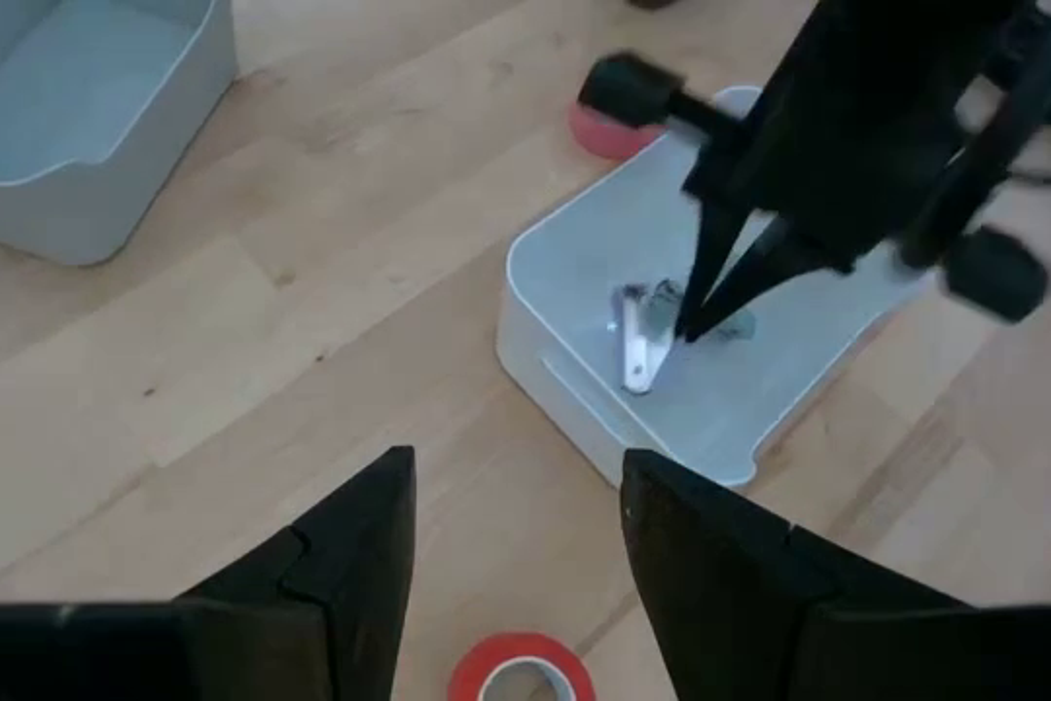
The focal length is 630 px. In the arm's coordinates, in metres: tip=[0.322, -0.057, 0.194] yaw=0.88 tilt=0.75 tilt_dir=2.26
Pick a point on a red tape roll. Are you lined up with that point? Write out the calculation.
Red tape roll: pixel (505, 651)
Going straight down, the gripper lands at: (404, 560)
Gap right in the picture ≈ 0.042 m
Gap up in the picture ≈ -0.038 m
Picture right, in the arm's axes = (cos(yaw), sin(yaw)) = (cos(0.88), sin(0.88)) = (0.637, 0.771)
Picture up, in the arm's axes = (-sin(yaw), cos(yaw)) = (-0.771, 0.637)
Move = gap right · picture right + gap up · picture up = 0.042 · (0.637, 0.771) + (-0.038) · (-0.771, 0.637) = (0.056, 0.008) m
New position = tip + move = (0.322, -0.057) + (0.056, 0.008) = (0.378, -0.049) m
Length of the move = √(0.056² + 0.008²) = 0.057 m
Lined up (within 0.02 m)? 0.057 ≥ 0.02, so no
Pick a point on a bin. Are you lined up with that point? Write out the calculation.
Bin: pixel (20, 108)
Going straight down, the gripper lands at: (404, 560)
Gap right in the picture ≈ -0.233 m
Gap up in the picture ≈ 0.249 m
Picture right, in the arm's axes = (cos(yaw), sin(yaw)) = (cos(0.88), sin(0.88)) = (0.637, 0.771)
Picture up, in the arm's axes = (-sin(yaw), cos(yaw)) = (-0.771, 0.637)
Move = gap right · picture right + gap up · picture up = -0.233 · (0.637, 0.771) + 0.249 · (-0.771, 0.637) = (-0.340, -0.021) m
New position = tip + move = (0.322, -0.057) + (-0.340, -0.021) = (-0.018, -0.078) m
Length of the move = √((-0.340)² + (-0.021)²) = 0.341 m
Lined up (within 0.02 m)? 0.341 ≥ 0.02, so no
